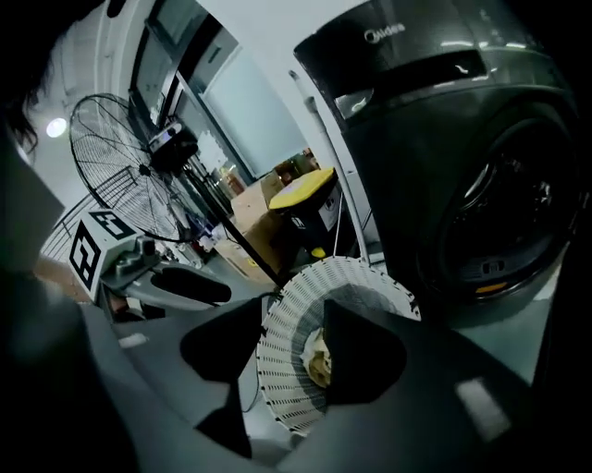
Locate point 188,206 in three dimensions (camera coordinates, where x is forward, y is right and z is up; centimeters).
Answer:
(230.1, -203.5, 51.5)

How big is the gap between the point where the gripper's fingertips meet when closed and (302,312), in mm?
411

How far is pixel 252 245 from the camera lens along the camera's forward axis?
0.892m

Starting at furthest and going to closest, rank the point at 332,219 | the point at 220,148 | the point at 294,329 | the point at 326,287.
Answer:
the point at 220,148 > the point at 332,219 > the point at 326,287 > the point at 294,329

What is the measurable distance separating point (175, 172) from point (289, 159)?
110.6 cm

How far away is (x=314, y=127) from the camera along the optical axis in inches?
28.17

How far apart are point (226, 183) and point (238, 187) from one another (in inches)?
4.90

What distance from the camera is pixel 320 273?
1.499 ft

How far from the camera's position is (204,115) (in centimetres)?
113.0

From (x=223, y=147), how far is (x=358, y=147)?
172.8cm

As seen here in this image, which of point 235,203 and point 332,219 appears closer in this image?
point 332,219

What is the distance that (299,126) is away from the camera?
28.99 inches

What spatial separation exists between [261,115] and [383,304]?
5.269ft

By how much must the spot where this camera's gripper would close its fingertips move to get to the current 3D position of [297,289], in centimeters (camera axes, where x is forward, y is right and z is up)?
(34.1, 1.9, -13.7)

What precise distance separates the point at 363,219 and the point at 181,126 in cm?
98.2

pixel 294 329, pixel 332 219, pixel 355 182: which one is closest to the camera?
pixel 294 329

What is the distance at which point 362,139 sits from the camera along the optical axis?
0.147 metres

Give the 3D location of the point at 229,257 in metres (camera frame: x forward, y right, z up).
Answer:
(1.061, -0.515, -0.196)

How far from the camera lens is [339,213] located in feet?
2.620

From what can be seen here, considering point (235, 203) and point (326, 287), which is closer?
point (326, 287)

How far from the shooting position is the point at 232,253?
0.990m

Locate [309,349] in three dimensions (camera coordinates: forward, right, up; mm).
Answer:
(402, 55, -408)

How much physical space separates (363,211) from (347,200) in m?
0.376

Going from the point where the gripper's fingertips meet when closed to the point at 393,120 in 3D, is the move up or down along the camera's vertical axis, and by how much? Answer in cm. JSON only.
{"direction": "up", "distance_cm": 18.2}

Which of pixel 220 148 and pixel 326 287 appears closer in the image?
pixel 326 287

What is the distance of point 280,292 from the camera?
0.421 meters

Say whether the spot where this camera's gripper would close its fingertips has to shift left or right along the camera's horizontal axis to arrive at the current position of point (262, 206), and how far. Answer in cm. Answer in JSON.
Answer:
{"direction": "left", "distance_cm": 23.9}
